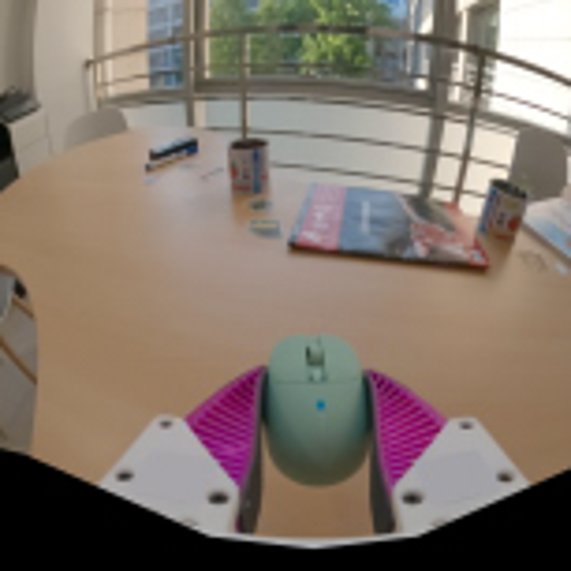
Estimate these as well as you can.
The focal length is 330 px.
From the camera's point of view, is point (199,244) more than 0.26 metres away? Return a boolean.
True

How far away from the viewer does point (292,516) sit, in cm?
18.9 centimetres.

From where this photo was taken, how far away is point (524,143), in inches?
40.2 inches.

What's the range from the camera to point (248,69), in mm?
1573 millimetres.

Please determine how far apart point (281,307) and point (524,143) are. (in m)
1.368 metres.

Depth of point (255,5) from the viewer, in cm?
132.6 centimetres.

